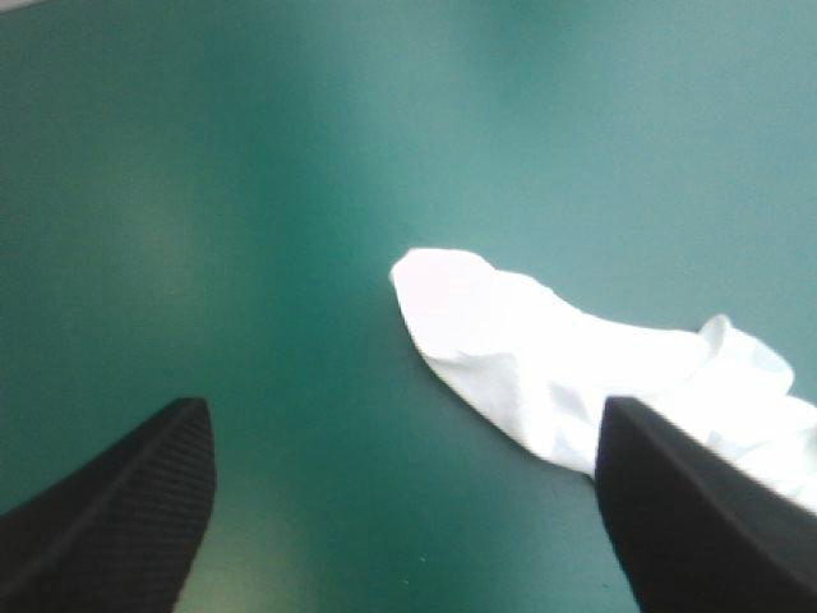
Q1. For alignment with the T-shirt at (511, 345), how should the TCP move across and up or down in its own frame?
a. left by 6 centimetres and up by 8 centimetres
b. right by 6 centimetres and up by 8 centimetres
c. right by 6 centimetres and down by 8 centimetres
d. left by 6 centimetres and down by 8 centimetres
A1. c

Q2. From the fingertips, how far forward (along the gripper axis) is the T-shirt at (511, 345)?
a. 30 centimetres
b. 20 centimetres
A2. b

